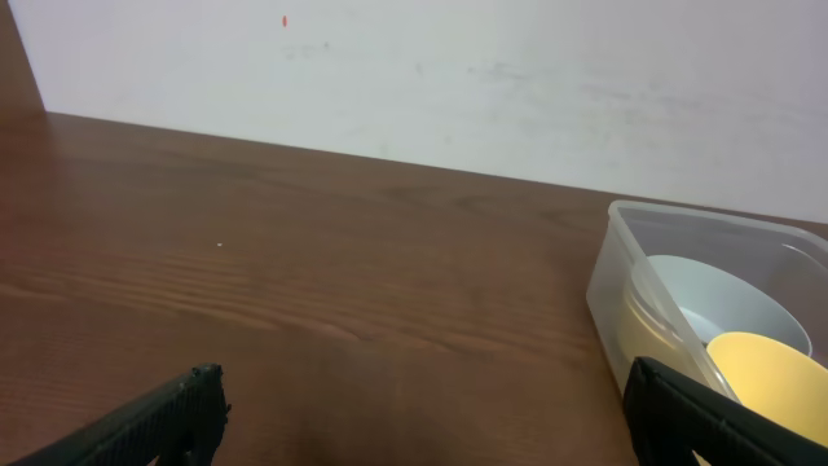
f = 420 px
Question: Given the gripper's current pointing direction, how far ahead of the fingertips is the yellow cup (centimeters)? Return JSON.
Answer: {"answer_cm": 10.7}

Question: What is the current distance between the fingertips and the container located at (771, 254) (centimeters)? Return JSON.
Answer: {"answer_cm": 42.5}

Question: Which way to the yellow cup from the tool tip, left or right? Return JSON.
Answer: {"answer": "right"}

